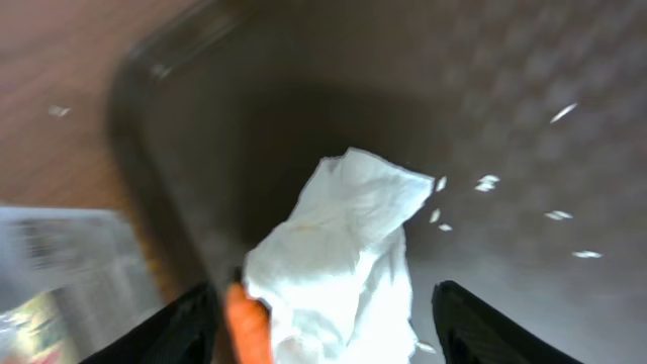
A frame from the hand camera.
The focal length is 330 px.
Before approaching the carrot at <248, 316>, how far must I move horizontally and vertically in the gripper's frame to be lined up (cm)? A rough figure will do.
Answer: 4 cm to the left, 5 cm down
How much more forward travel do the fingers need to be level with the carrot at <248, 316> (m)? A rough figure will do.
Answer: 0.04 m
